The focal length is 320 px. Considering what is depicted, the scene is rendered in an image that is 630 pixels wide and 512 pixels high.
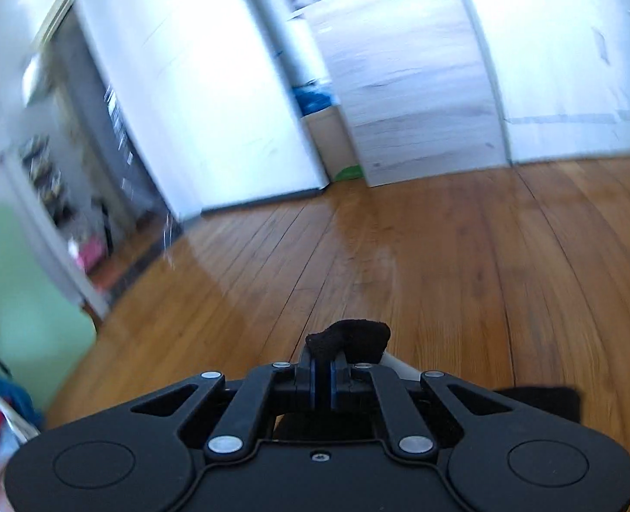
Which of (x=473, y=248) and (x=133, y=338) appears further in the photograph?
(x=133, y=338)

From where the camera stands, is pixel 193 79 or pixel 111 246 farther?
pixel 111 246

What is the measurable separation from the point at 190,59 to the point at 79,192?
1319 mm

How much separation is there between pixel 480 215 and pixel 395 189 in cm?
30.6

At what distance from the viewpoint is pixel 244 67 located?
91.2cm

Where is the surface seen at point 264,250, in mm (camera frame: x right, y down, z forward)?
(-138, -17, 871)

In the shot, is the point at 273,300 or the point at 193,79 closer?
the point at 273,300

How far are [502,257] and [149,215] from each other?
2007 mm

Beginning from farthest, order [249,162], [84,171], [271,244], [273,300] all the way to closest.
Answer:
1. [84,171]
2. [249,162]
3. [271,244]
4. [273,300]

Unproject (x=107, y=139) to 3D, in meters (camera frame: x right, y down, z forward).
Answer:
(-1.369, -0.792, 1.697)

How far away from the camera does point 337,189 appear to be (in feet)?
3.43

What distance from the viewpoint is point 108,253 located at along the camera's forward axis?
1.84 m

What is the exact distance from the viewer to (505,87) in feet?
2.08

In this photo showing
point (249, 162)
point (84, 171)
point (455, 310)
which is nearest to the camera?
point (455, 310)

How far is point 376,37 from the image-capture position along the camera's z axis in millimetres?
672

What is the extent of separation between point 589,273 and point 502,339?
0.665 feet

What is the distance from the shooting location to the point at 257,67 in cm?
89.3

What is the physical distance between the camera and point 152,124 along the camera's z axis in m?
1.22

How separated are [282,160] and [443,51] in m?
0.63

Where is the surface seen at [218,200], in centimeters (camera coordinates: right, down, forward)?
(-41.3, -24.0, 131.4)

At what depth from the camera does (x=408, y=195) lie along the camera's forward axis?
0.81m

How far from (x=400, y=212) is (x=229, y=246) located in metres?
0.54

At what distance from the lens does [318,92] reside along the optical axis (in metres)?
0.95
